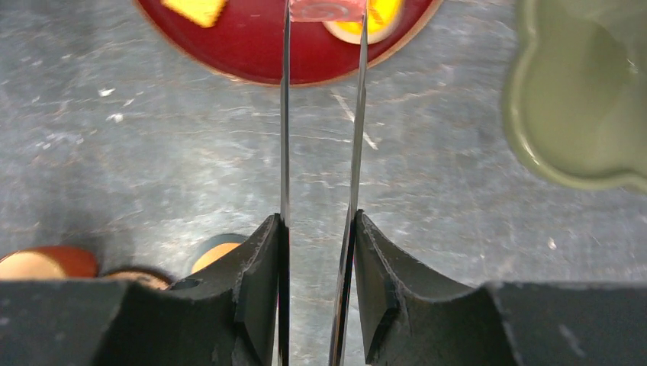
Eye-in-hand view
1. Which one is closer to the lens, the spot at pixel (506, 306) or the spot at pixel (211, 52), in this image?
Between the spot at pixel (506, 306) and the spot at pixel (211, 52), the lens is nearest to the spot at pixel (506, 306).
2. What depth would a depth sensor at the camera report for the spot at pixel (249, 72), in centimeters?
The camera is separated from the spot at pixel (249, 72) by 29.8 centimetres.
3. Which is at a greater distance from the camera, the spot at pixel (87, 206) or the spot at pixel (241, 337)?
Of the two, the spot at pixel (87, 206) and the spot at pixel (241, 337), the farther is the spot at pixel (87, 206).
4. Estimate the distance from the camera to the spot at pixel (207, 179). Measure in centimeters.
The camera sees the spot at pixel (207, 179) at a depth of 31.0 centimetres.
